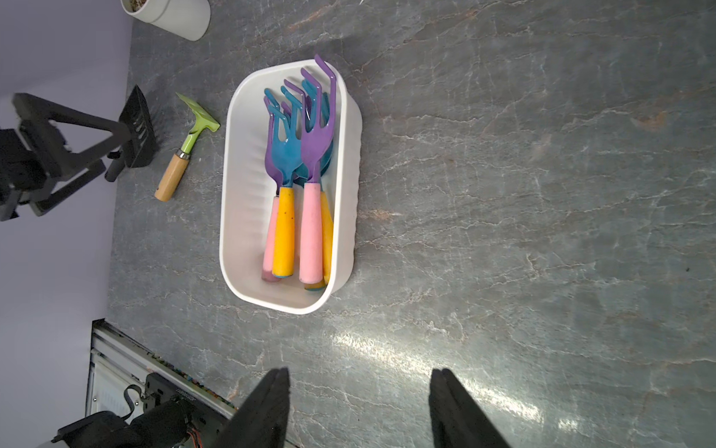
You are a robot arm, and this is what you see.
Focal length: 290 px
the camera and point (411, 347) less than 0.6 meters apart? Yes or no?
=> Yes.
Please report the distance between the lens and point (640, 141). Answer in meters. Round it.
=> About 0.23 meters.
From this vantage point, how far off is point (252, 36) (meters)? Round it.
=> About 0.42 meters.
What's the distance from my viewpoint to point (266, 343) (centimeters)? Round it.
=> About 39 centimeters.
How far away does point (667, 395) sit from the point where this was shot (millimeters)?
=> About 223 millimeters.
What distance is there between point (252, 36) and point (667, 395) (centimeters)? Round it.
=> About 58 centimeters.
